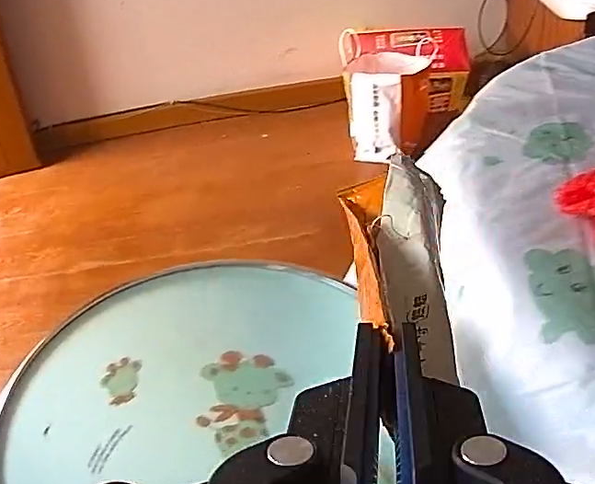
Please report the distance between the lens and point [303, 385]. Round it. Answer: 37 centimetres
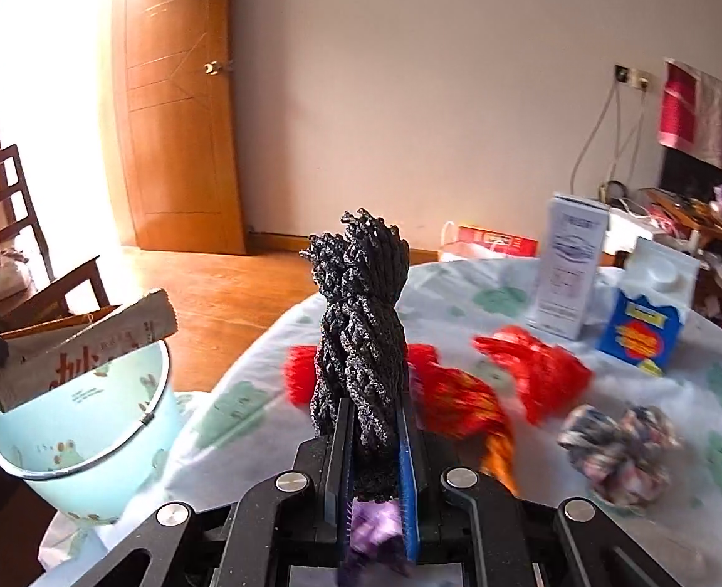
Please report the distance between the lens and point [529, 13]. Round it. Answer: 115 centimetres
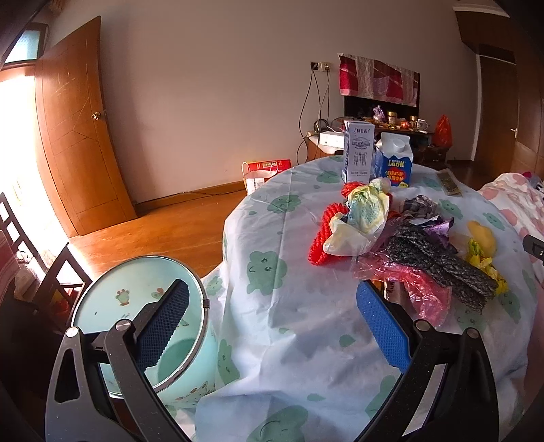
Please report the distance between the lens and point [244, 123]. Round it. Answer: 152 centimetres
